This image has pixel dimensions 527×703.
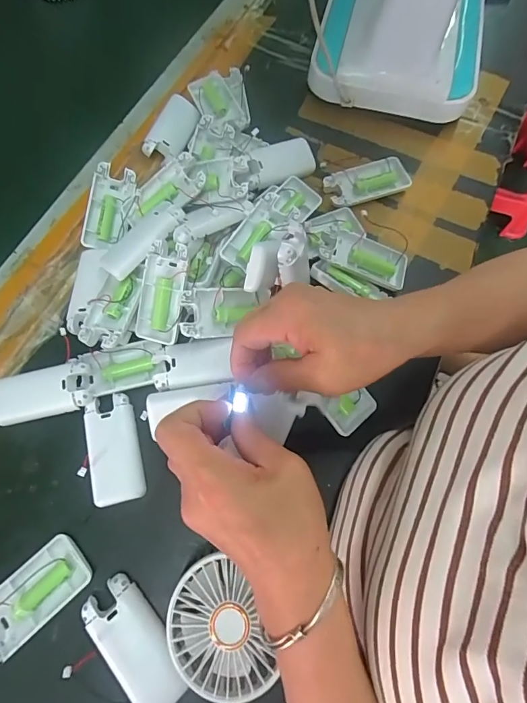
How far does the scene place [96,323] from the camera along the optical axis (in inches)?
14.71

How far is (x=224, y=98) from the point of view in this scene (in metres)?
0.480

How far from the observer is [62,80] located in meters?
0.792

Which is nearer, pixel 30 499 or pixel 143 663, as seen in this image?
pixel 143 663

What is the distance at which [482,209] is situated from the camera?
1.564 ft

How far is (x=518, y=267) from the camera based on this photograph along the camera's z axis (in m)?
0.320

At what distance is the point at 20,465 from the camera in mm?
352

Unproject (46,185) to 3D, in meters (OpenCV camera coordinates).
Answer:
(-0.570, -0.436, 0.991)

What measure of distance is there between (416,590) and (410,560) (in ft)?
0.045

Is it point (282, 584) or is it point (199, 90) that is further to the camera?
point (199, 90)

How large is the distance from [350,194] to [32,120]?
809mm

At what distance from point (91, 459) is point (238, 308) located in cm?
18.8

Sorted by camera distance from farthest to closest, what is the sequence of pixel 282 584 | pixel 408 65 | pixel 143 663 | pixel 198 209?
1. pixel 408 65
2. pixel 198 209
3. pixel 143 663
4. pixel 282 584

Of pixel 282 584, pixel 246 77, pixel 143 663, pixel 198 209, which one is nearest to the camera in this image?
pixel 282 584

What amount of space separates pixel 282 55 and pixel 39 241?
0.418 meters

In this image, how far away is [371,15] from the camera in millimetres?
471

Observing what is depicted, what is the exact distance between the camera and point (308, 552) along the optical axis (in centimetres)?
21.1

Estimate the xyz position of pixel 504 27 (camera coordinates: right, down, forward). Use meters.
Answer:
(0.396, -0.539, 0.686)

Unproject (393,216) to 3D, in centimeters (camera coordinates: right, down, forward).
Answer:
(14.4, -15.4, 46.7)

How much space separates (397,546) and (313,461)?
5.81 inches

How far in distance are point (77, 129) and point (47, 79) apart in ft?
0.392

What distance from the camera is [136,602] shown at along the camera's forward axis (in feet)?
1.044

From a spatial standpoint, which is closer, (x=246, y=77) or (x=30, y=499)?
(x=30, y=499)
